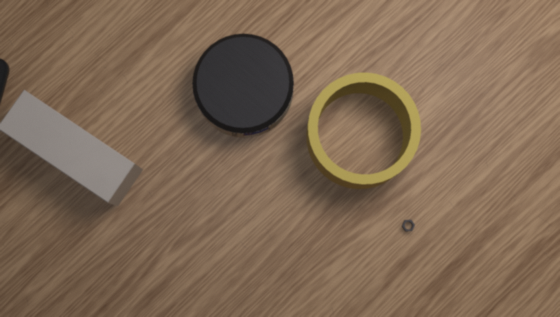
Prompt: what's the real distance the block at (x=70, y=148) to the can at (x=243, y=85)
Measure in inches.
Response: About 6 in apart.

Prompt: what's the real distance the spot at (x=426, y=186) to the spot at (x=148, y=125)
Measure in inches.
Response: approx 10 in

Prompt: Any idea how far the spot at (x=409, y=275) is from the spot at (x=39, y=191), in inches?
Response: About 13 in apart.

